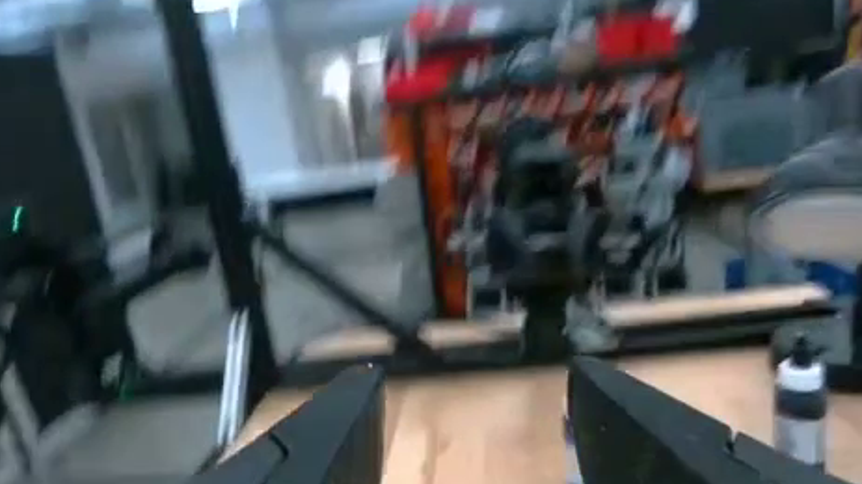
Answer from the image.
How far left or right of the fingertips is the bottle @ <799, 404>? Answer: Estimate: 273 millimetres right.
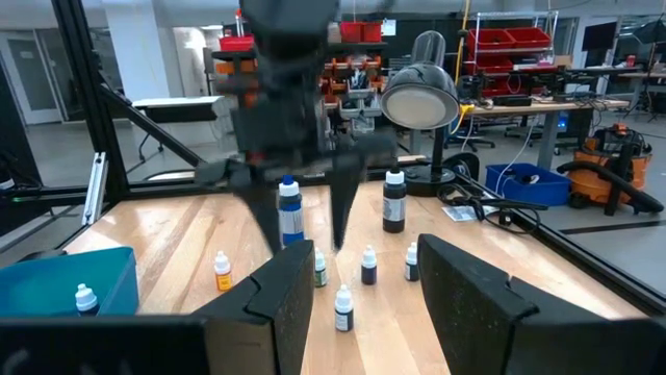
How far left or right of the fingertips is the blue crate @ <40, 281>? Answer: Estimate: 330 millimetres left.
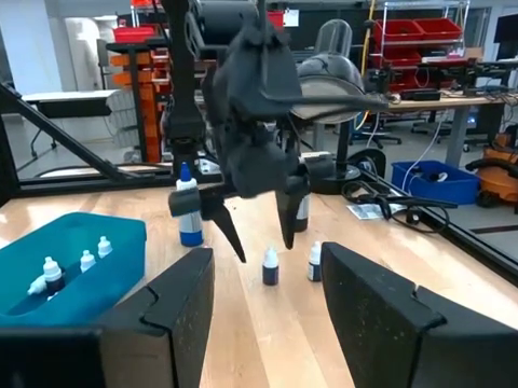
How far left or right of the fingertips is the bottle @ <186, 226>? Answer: Estimate: 81 millimetres left.
